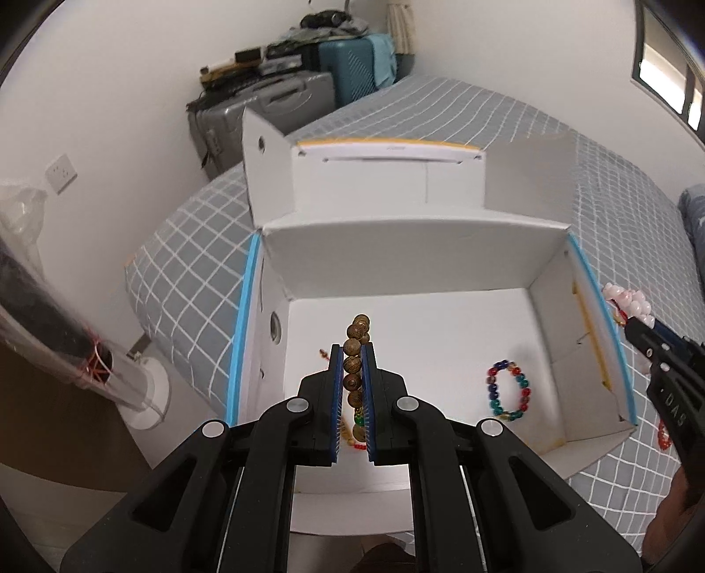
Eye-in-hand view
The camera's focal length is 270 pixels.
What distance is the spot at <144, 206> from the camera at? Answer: 66.1 cm.
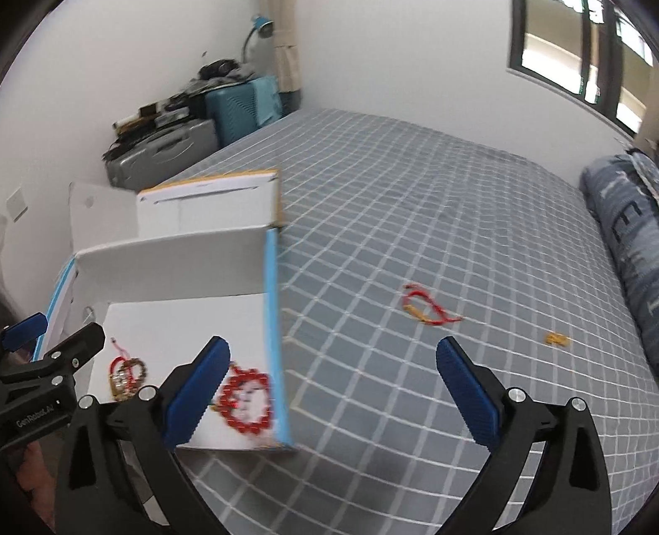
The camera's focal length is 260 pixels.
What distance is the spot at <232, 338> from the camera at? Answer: 31.4 cm.
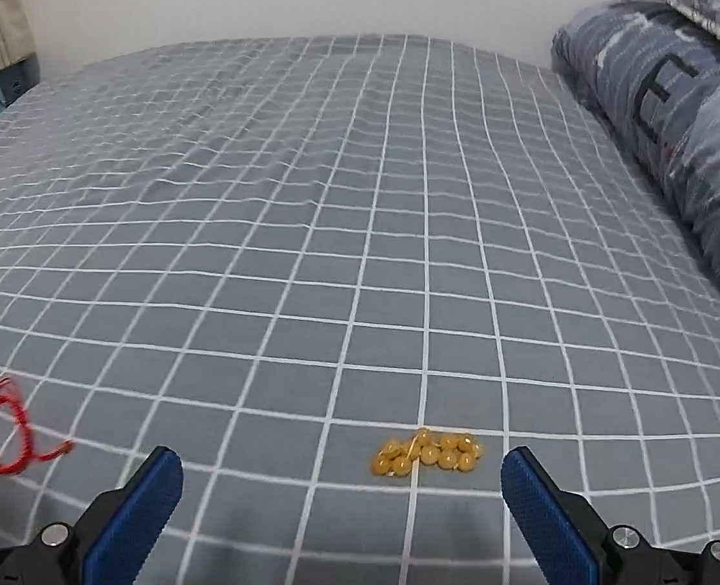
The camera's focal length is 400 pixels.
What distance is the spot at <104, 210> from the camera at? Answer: 35.8 cm.
